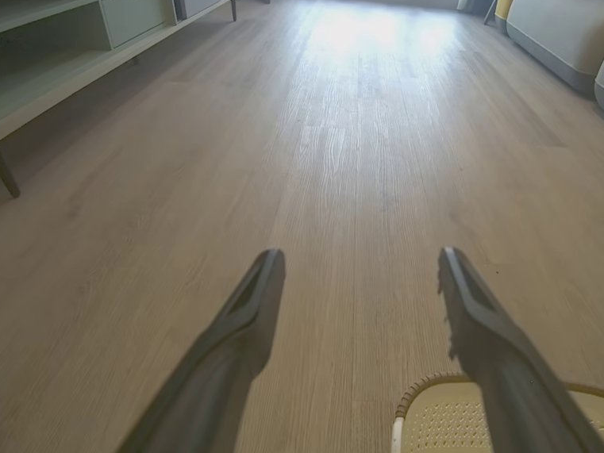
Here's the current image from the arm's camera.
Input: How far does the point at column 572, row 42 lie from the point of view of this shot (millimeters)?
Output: Roughly 1554 millimeters
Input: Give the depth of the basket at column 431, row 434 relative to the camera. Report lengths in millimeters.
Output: Roughly 465 millimeters
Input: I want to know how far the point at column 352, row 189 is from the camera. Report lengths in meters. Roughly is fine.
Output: Roughly 1.01 meters
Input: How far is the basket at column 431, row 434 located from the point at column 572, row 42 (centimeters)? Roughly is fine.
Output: Roughly 189 centimeters
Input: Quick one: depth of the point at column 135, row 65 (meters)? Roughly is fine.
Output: Roughly 1.78 meters
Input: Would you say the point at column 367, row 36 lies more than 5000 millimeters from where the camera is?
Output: No
